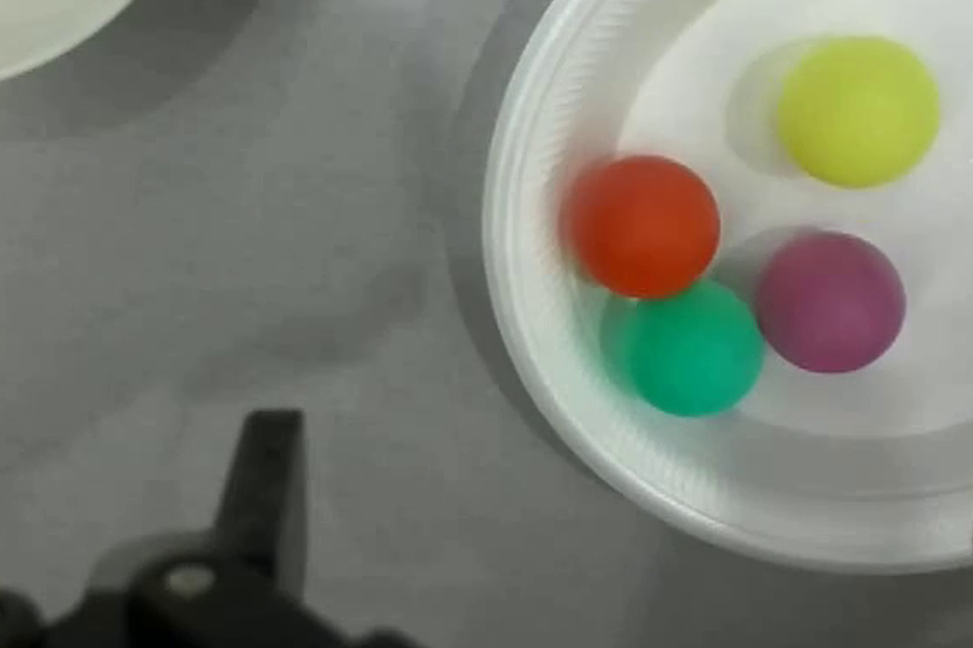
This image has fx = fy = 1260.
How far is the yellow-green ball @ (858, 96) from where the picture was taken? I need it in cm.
Around 32 centimetres

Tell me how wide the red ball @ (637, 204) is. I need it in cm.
Around 4 centimetres

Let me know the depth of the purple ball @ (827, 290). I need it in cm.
Around 34 centimetres

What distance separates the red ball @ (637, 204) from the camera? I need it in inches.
Around 13 inches

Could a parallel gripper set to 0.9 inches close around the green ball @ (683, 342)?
No

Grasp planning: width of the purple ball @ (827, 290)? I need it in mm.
Around 39 millimetres

